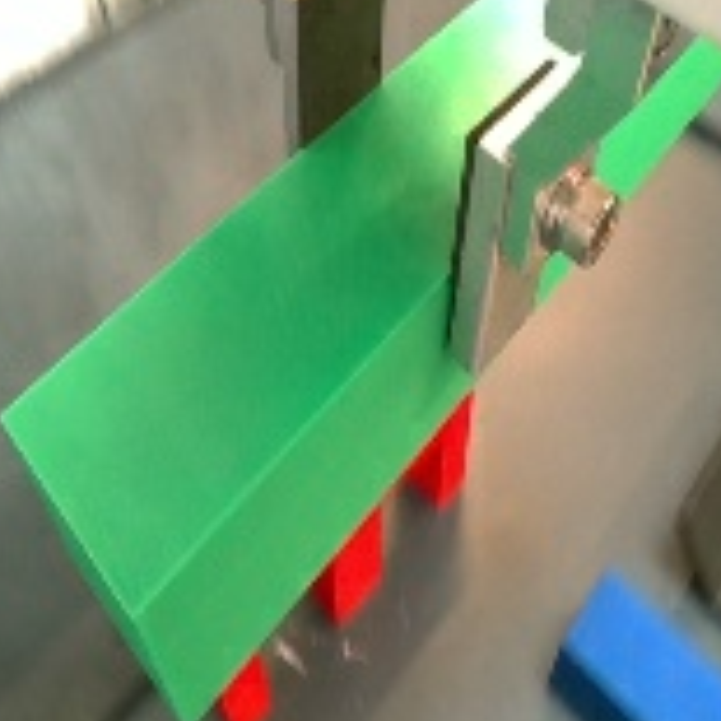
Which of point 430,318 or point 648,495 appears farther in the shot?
point 648,495

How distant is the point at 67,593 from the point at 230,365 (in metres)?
0.232

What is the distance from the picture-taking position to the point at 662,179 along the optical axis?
52.2cm

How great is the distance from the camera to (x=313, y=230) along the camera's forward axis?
0.484 feet

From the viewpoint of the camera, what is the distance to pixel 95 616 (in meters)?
0.325

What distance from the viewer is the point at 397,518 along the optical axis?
38.5 cm

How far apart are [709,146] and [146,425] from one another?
524 mm

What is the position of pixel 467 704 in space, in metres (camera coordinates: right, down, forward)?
(0.050, 0.120, 0.334)

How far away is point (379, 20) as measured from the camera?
163 millimetres

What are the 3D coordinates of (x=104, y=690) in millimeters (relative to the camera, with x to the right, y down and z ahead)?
(-116, 113, 325)

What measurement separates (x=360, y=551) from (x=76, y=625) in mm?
130

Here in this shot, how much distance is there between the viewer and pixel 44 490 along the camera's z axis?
12.0 centimetres

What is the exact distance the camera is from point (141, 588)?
110mm

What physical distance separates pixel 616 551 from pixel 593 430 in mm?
59

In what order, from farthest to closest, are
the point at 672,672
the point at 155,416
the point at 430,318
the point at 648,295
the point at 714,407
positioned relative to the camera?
the point at 648,295
the point at 714,407
the point at 672,672
the point at 430,318
the point at 155,416

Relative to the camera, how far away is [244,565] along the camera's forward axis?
0.128 metres

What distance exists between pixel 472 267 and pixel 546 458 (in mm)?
284

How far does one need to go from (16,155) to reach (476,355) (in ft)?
0.855

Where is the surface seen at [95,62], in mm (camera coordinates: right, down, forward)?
(-125, -106, 346)

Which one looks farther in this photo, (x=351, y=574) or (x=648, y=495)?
(x=648, y=495)

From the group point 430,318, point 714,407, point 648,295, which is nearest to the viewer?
point 430,318

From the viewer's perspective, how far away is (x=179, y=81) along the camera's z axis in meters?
0.365

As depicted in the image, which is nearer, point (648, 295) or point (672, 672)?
point (672, 672)
